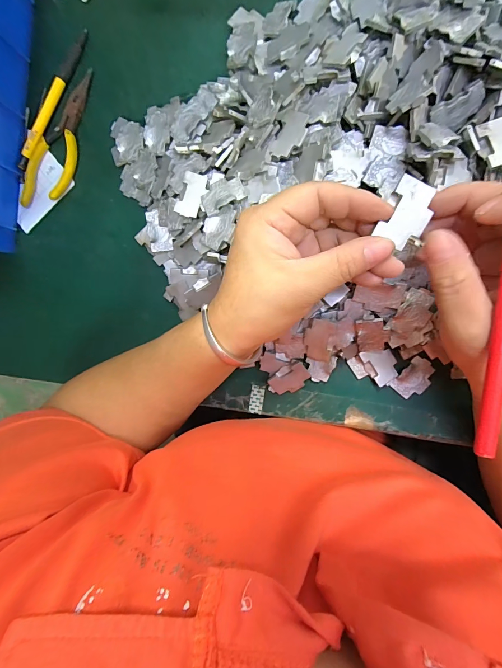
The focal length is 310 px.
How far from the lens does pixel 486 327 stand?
0.538 feet

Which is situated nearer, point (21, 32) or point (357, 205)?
point (357, 205)

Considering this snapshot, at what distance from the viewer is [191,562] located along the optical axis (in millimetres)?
143

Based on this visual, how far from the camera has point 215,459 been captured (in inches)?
8.04

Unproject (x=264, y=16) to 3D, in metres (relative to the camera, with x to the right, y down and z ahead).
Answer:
(0.011, -0.277, 0.273)

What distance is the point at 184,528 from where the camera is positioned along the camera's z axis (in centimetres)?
15.4

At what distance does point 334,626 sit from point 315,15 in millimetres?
417

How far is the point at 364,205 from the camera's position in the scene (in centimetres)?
16.7

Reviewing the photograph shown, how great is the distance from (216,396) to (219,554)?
15.8 centimetres

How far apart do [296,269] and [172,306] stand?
0.166 m

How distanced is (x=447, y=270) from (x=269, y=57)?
24.4 cm

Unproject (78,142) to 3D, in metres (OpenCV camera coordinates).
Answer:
(-0.169, -0.188, 0.308)

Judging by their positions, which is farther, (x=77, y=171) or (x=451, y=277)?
(x=77, y=171)

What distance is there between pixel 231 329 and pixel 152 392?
0.085 meters

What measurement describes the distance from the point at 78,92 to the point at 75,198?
3.83 inches

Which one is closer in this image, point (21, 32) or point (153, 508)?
point (153, 508)

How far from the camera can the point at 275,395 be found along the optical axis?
29.5 centimetres

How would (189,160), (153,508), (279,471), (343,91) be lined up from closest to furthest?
(153,508) → (279,471) → (343,91) → (189,160)

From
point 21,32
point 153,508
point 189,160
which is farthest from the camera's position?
point 21,32

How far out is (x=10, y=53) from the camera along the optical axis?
29.0 centimetres

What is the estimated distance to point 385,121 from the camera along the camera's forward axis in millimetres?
233

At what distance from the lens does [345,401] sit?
11.18 inches

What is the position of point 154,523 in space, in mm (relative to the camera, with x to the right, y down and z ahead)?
(-47, 92, 152)
